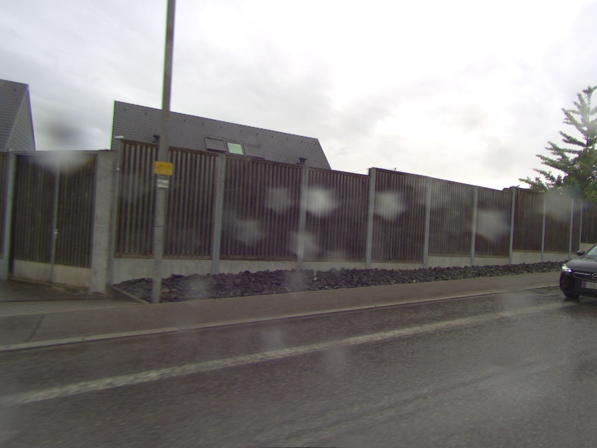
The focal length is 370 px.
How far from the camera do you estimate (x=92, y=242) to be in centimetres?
802

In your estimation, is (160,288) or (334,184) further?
(334,184)

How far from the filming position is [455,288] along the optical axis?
28.9ft

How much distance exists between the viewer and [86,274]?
8.23m

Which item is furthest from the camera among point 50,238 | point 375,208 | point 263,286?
point 375,208

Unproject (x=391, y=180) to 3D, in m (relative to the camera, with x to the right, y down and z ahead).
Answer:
(2.87, -1.31, 11.34)

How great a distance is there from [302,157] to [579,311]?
74.7ft

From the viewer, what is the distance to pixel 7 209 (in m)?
8.88

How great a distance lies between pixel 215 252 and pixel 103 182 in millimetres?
2831

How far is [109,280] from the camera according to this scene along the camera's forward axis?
7.95 m

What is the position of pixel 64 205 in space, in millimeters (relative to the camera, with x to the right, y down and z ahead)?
(-5318, -412, 8444)

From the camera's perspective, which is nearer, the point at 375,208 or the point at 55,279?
the point at 55,279

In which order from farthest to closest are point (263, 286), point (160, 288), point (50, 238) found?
point (50, 238), point (263, 286), point (160, 288)

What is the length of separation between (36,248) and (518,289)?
11609mm

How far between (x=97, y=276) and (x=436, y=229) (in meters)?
9.98

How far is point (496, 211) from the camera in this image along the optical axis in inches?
553

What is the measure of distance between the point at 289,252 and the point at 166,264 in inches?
124

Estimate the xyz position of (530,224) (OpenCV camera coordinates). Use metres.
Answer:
(9.82, 0.00, 15.38)

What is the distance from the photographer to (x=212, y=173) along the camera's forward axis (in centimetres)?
892

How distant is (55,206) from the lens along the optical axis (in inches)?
337

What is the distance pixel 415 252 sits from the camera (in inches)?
466

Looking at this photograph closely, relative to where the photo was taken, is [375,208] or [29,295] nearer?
[29,295]

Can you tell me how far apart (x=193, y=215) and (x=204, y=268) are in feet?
4.10
